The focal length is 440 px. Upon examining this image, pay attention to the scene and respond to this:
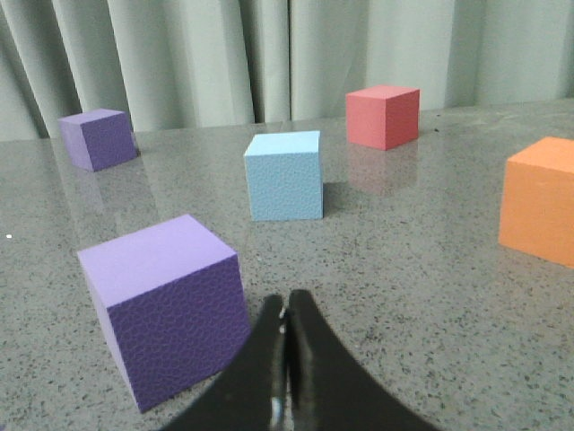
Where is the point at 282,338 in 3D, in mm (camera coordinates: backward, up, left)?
(-89, -27, 0)

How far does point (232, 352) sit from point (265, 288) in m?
0.067

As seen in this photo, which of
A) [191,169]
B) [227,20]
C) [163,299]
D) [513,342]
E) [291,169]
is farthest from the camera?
[227,20]

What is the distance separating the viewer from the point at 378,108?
0.498 m

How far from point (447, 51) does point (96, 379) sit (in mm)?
602

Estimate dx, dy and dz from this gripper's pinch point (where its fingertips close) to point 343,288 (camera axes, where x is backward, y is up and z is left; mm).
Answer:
(-161, -20, -35)

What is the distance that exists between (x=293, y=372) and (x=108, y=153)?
51.2cm

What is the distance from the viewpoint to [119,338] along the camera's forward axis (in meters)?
0.187

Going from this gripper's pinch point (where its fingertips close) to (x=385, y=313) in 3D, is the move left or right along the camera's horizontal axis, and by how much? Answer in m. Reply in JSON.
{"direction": "right", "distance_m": 0.055}

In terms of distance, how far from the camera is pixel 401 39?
2.143 feet

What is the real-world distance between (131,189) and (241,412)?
17.32 inches

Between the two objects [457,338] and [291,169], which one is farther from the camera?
[291,169]

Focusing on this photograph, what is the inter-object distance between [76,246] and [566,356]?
343 mm

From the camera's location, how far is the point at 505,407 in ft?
0.626

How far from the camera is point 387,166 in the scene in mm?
465

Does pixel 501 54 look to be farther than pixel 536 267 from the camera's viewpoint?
Yes

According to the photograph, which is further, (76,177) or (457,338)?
(76,177)

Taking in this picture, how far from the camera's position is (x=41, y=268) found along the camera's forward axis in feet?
1.106

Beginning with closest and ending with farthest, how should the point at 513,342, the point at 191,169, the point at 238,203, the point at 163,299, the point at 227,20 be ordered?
the point at 163,299, the point at 513,342, the point at 238,203, the point at 191,169, the point at 227,20

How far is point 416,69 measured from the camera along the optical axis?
66.0cm

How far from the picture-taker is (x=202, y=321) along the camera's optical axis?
0.679 ft

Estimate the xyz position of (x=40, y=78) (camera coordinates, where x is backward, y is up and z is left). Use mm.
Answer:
(-694, 197, 379)

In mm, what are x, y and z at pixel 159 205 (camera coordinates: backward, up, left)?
(-429, 0, 121)

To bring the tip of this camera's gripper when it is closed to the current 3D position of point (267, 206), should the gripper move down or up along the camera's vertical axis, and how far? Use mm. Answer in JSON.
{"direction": "up", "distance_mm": 31}

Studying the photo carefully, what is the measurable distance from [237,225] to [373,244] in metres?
0.117

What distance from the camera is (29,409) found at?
214 mm

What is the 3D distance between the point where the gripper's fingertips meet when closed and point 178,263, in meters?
0.104
